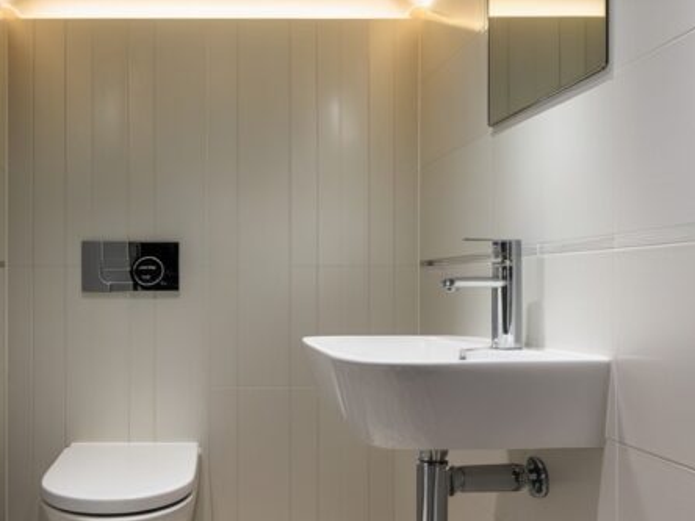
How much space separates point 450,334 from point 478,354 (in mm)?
459

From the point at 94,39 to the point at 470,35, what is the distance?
1212 mm

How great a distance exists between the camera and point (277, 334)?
2.24m

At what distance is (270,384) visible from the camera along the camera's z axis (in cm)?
223

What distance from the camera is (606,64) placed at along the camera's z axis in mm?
1310

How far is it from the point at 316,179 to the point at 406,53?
20.7 inches

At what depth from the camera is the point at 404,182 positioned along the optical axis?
2337mm

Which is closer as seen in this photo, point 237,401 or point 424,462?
point 424,462

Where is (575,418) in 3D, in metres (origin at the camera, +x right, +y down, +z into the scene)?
(0.40, 0.29, 1.25)

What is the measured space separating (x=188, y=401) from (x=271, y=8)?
1378 millimetres

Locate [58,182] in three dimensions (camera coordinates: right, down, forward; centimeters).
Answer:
(-98, -26, 213)

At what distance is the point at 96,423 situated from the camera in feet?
6.91

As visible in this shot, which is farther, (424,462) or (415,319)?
(415,319)

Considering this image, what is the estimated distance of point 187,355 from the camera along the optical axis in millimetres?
2173

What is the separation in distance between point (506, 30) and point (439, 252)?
70cm

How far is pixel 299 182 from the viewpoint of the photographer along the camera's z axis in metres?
2.28

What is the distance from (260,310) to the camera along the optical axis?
224cm

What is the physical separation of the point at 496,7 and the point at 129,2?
1.22 meters

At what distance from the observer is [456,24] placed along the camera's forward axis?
2.05 m

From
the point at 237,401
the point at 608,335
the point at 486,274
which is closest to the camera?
the point at 608,335

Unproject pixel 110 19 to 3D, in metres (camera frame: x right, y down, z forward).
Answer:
(-0.81, -0.81, 2.18)

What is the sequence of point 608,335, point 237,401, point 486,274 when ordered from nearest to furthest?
point 608,335 < point 486,274 < point 237,401
